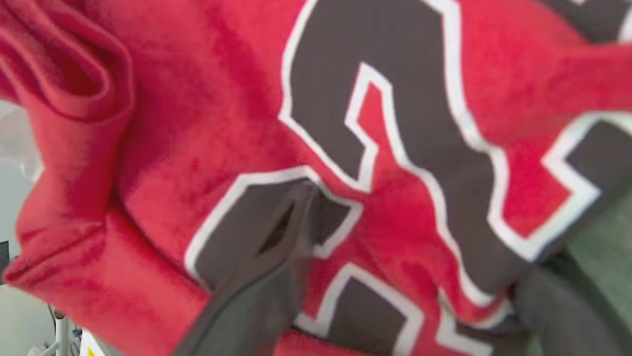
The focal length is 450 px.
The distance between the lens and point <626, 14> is 0.062 m.
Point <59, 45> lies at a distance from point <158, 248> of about 0.069 m.
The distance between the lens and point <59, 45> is 0.149 m.
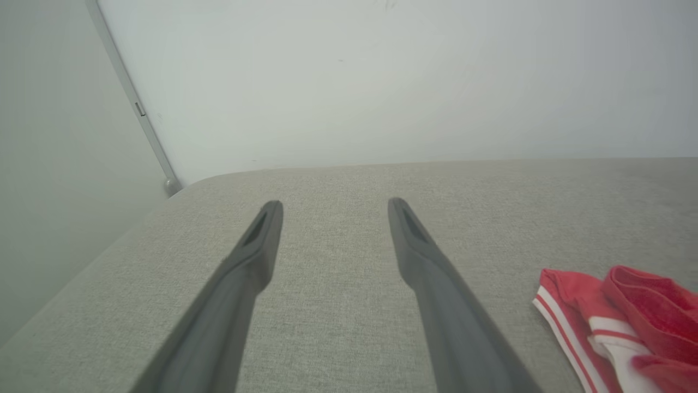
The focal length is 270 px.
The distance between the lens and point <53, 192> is 0.524 m.
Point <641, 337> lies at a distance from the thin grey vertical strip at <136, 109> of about 0.993 m.
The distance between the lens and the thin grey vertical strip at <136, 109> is 0.709 m.
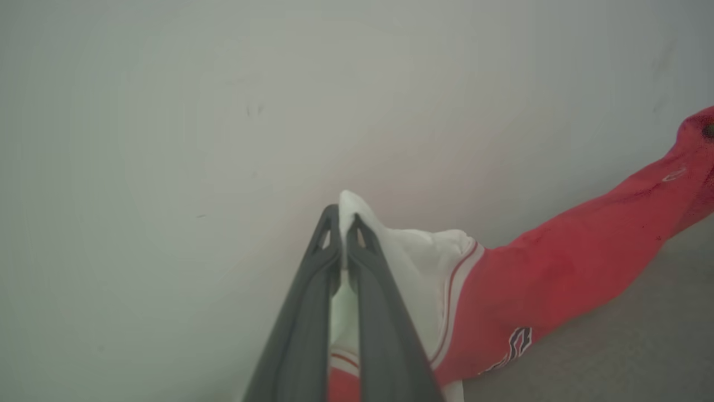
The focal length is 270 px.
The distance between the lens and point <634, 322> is 0.233 m.
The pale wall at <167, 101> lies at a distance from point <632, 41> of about 0.643 m.
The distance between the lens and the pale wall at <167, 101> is 0.250 m.
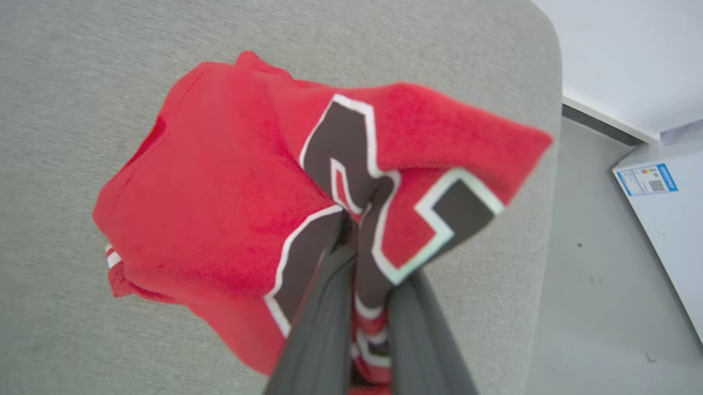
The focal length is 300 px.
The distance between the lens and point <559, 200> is 0.747 m.
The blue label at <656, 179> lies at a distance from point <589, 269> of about 0.266 m.
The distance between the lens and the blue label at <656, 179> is 0.655 m.
